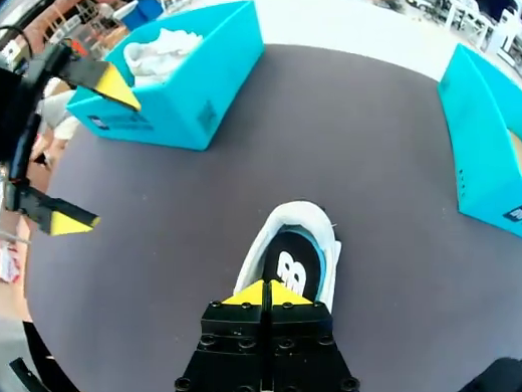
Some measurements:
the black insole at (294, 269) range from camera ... 161 mm
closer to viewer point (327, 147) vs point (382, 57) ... point (327, 147)
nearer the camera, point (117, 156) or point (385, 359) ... point (385, 359)
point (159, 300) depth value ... 248 mm
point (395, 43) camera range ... 331 mm
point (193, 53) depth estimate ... 212 mm
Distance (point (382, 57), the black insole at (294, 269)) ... 506 mm
